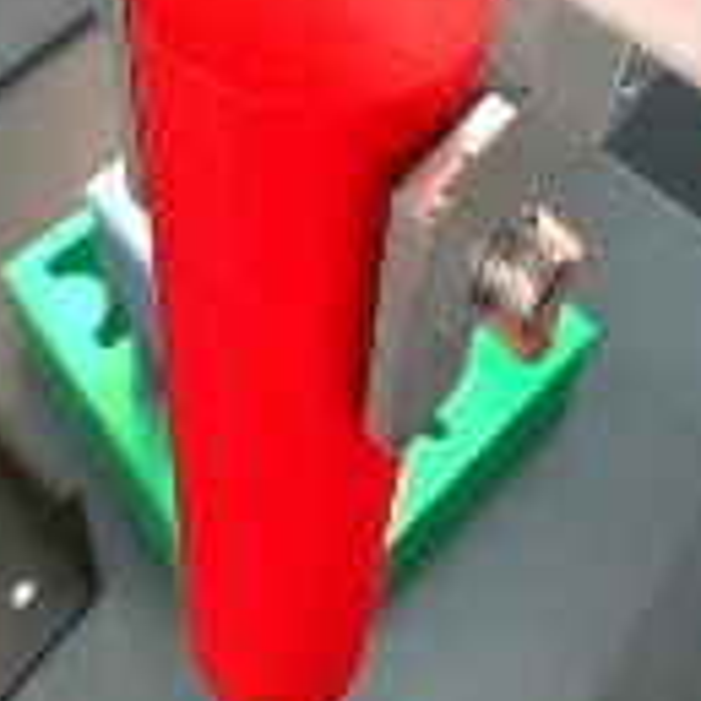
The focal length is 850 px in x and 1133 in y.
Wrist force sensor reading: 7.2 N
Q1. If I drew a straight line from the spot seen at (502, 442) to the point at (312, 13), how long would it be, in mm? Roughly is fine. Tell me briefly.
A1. About 343 mm apart.

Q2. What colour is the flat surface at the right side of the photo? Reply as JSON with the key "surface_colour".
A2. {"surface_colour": "grey"}

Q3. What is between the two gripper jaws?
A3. A red cylinder-like object is between the jaws.

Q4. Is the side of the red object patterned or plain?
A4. Its side is plain red with no clear pattern.

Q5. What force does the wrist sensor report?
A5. 7.2 N

